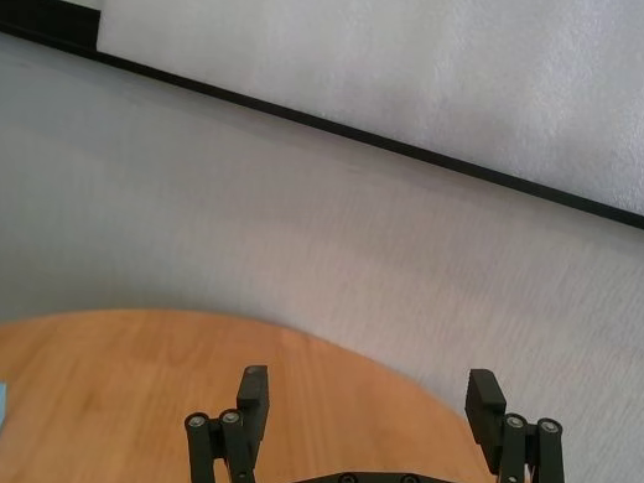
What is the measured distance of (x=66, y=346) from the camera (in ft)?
1.508

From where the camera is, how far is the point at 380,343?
560 mm

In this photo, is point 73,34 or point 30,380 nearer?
point 30,380

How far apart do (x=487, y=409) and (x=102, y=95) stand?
623 mm

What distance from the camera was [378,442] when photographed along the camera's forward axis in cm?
43.6

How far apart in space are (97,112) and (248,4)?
0.865 feet

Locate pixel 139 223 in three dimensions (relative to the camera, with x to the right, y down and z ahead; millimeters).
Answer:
(-240, -23, 649)

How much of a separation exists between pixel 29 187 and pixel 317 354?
1.599 feet

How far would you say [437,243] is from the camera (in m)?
0.510

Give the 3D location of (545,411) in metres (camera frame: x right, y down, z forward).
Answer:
(0.238, 0.181, 0.507)

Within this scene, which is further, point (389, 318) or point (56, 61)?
point (56, 61)

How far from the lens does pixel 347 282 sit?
1.832ft

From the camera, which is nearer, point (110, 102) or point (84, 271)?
point (110, 102)

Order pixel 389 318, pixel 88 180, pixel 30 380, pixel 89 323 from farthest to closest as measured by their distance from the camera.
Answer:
pixel 88 180
pixel 389 318
pixel 89 323
pixel 30 380

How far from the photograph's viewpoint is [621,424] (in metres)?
0.481

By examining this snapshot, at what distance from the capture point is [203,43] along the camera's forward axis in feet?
1.702

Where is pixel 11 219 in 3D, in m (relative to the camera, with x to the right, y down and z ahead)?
(-0.461, -0.032, 0.733)

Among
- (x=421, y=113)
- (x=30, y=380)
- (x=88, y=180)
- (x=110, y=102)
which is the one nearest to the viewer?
(x=30, y=380)

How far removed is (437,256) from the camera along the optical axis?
0.513 m

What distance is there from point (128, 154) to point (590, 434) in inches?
24.67

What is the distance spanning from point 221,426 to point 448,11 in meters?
0.421

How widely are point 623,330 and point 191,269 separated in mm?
495

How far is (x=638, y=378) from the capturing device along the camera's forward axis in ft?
1.529
